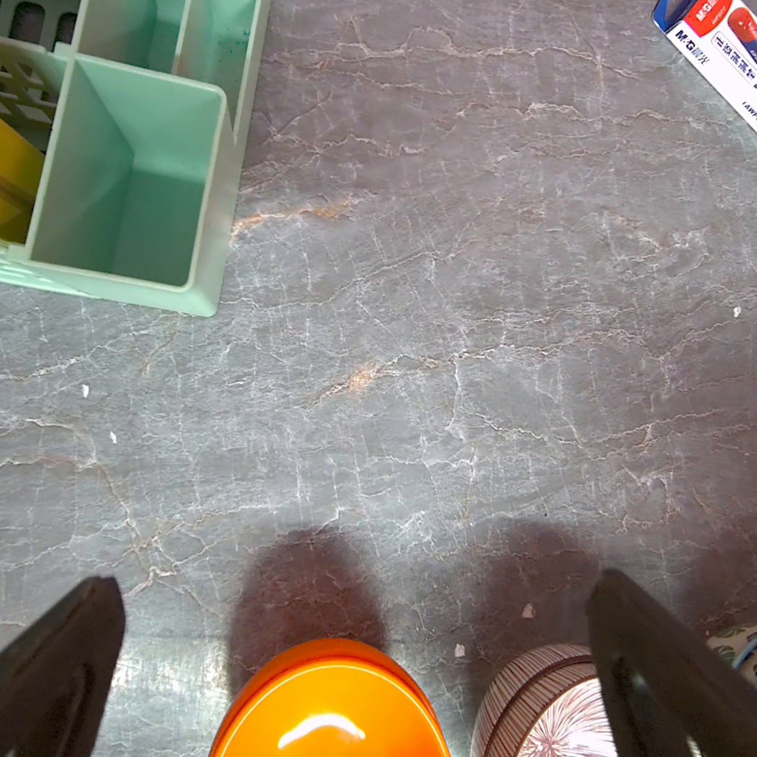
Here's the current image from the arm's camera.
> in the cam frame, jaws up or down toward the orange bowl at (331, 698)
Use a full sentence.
Seen from the hand camera, aiming at the orange bowl calls for a shift down.
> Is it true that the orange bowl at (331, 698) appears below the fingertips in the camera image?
Yes.
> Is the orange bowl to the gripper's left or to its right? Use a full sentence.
To center on the orange bowl, the arm must translate left.
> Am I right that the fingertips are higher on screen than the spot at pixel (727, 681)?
Yes.
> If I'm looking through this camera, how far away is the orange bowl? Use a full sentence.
The estimated depth of the orange bowl from the camera is 23.6 cm.
